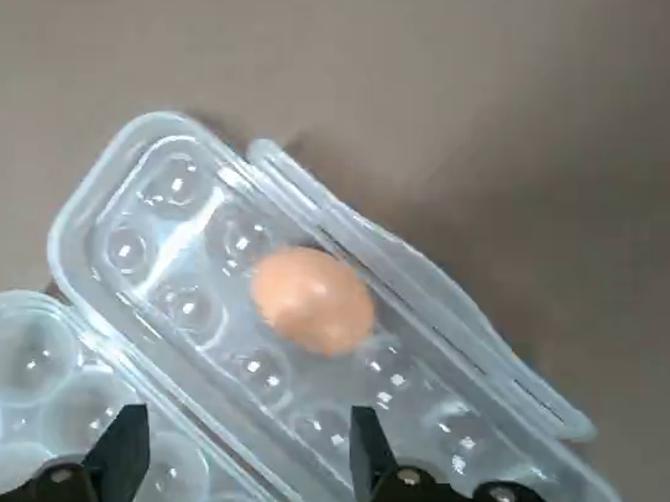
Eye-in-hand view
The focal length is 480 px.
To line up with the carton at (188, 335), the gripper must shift left.
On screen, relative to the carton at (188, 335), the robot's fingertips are lower.
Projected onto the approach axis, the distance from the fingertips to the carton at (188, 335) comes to 9.8 centimetres.
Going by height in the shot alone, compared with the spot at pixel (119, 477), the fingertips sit higher.
